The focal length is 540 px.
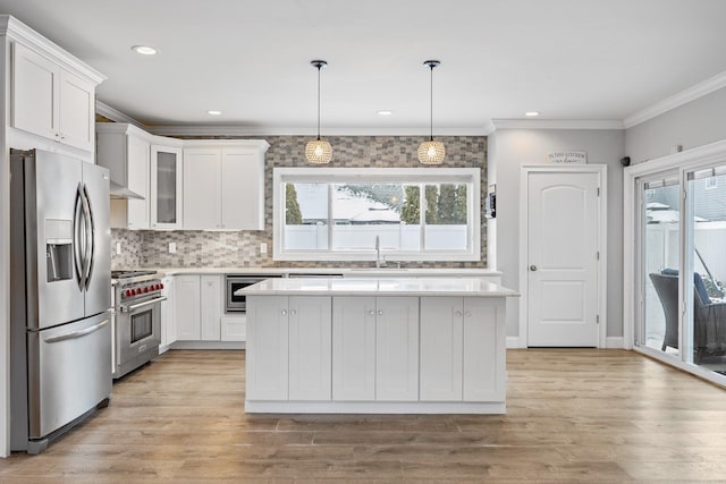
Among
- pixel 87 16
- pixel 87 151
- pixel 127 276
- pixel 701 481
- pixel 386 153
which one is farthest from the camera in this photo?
pixel 386 153

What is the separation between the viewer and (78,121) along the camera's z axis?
3.82 m

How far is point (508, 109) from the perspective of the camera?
18.6ft

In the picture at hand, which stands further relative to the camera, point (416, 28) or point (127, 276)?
point (127, 276)

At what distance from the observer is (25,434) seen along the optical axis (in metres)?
3.12

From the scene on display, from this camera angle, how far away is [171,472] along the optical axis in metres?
2.87

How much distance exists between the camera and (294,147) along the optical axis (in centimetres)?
666

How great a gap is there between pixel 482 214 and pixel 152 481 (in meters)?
4.93

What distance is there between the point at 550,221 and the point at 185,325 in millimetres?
4334

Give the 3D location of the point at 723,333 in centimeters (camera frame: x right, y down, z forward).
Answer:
(316, 81, 470)

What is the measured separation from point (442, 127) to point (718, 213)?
120 inches

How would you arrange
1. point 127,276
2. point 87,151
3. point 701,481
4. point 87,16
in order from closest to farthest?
point 701,481 → point 87,16 → point 87,151 → point 127,276

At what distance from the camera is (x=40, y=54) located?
3334 millimetres

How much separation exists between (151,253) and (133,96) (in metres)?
2.10

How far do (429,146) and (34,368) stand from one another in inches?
120

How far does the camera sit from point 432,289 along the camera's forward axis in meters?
3.74

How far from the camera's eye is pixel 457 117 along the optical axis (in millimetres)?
6023

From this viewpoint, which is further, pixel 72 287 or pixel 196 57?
pixel 196 57

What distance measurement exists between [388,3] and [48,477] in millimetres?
3201

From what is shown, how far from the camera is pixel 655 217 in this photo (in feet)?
18.9

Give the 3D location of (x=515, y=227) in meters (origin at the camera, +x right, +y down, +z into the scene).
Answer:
(1.77, -0.17, 6.20)

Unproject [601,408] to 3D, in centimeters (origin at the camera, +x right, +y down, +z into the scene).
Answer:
(176, 123, 395)

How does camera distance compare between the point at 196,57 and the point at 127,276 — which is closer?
the point at 196,57
